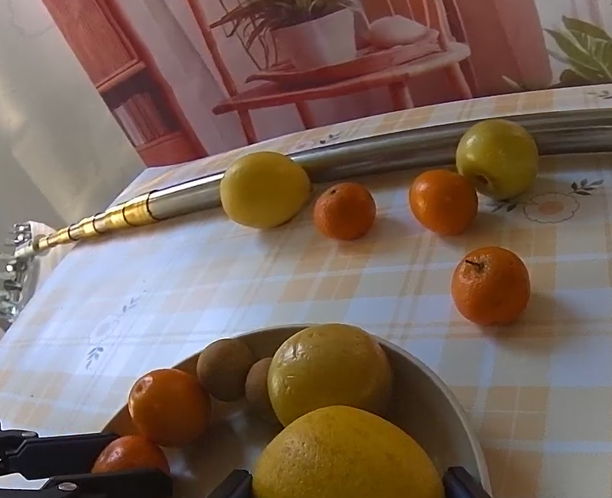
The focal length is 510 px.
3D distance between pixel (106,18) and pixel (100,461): 0.909 m.
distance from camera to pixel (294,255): 0.333 m.
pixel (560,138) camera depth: 0.288 m.
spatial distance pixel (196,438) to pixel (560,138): 0.267 m.
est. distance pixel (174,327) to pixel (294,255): 0.091 m.
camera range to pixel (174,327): 0.331 m.
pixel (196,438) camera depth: 0.220 m.
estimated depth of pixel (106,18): 0.870 m.
